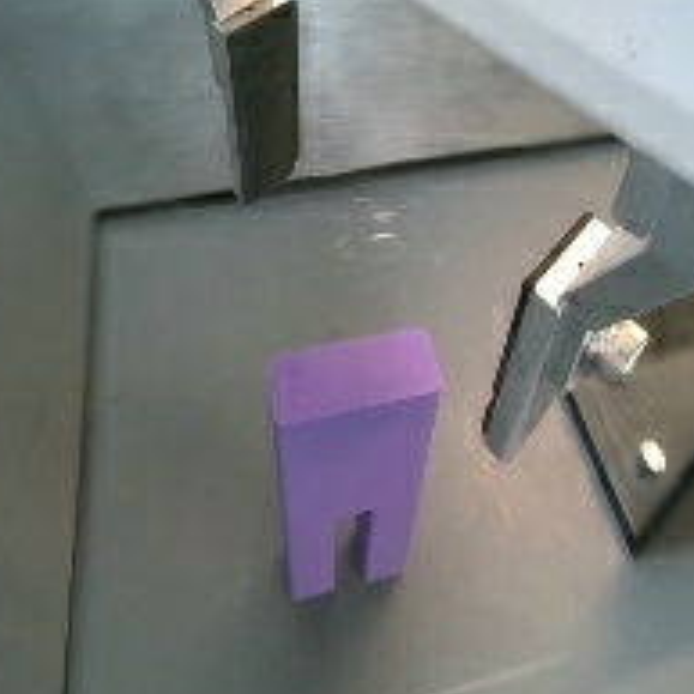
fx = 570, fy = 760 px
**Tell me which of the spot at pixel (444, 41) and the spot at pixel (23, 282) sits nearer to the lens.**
the spot at pixel (23, 282)

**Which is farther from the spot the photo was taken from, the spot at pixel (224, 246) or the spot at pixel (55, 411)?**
the spot at pixel (224, 246)

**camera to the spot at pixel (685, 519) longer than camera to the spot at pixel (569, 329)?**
yes

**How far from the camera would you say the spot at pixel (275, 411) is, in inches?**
about 6.6 inches

